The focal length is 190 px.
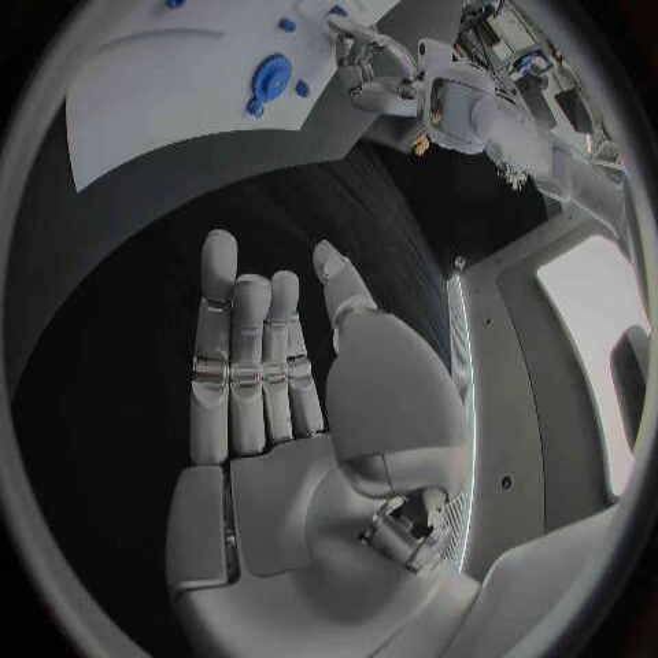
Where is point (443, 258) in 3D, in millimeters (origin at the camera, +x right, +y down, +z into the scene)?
(1780, -831, 2325)

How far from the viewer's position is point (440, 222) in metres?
2.065

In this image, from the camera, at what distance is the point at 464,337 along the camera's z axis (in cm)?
190.2

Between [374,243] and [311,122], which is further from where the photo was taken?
[374,243]

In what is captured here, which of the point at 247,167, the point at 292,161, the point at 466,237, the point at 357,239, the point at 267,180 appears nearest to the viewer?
the point at 247,167

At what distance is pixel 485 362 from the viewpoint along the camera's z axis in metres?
1.546

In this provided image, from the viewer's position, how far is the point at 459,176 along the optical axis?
1.602 m

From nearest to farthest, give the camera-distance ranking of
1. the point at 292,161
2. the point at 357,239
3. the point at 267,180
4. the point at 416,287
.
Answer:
the point at 292,161 < the point at 267,180 < the point at 357,239 < the point at 416,287

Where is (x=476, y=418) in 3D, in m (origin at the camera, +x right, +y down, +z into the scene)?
(1.555, 0.737, 1.405)

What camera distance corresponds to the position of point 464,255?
7.141 ft

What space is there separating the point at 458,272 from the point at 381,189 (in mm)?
1741

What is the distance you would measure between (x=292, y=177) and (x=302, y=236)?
320mm

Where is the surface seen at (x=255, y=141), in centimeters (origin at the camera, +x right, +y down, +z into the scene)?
(-12.1, -26.7, 25.2)

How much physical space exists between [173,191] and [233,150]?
0.112 meters

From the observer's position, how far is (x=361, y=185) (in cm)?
131.4

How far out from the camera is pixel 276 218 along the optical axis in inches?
29.02

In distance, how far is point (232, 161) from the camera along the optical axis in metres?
0.248

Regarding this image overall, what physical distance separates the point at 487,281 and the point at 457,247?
586mm

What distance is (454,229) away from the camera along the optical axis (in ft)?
6.669

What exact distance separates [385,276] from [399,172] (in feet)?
5.073

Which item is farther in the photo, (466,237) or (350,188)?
(466,237)

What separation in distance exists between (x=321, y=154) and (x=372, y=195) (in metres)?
1.113

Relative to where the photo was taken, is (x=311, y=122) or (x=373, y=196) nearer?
(x=311, y=122)
